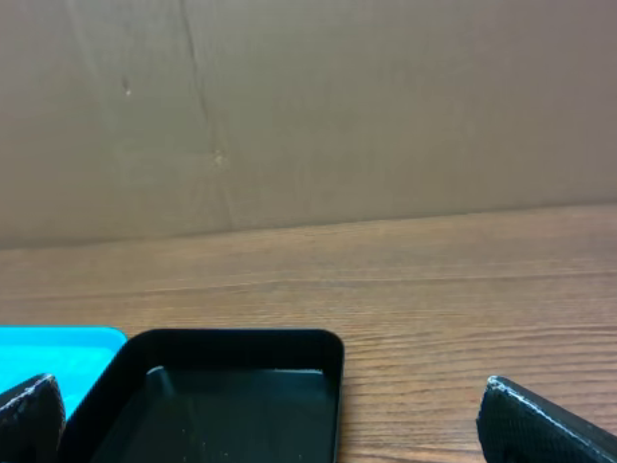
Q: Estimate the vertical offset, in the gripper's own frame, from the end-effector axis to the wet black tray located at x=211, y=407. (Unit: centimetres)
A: 19.2 down
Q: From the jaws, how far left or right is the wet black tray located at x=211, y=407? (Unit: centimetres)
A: 4.6 to the left
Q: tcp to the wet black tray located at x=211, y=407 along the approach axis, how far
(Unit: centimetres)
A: 18.5
